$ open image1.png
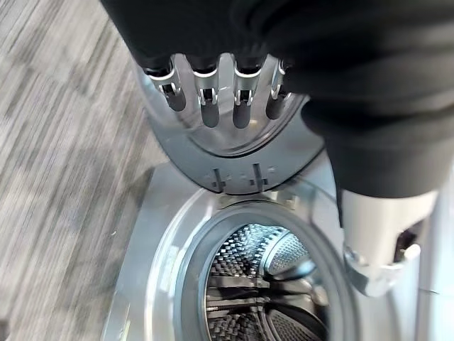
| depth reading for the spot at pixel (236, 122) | 18.7 centimeters |
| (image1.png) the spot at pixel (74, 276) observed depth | 58.9 centimeters |
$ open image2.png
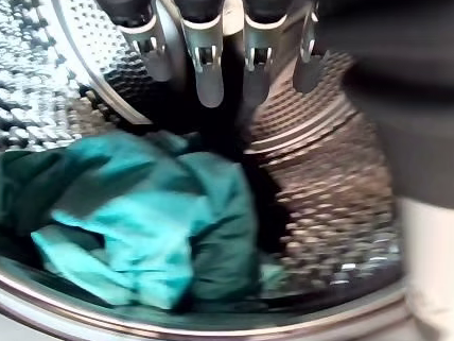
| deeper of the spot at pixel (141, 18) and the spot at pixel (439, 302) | The spot at pixel (141, 18) |
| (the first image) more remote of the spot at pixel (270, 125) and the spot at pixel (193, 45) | The spot at pixel (270, 125) |
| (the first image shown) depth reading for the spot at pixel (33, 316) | 52.8 centimeters |
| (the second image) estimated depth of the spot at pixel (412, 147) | 7.0 centimeters |
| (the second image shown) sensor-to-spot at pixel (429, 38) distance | 5.7 centimeters |
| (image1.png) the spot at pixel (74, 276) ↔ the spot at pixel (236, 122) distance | 65.6 centimeters |
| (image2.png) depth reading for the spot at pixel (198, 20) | 12.3 centimeters |
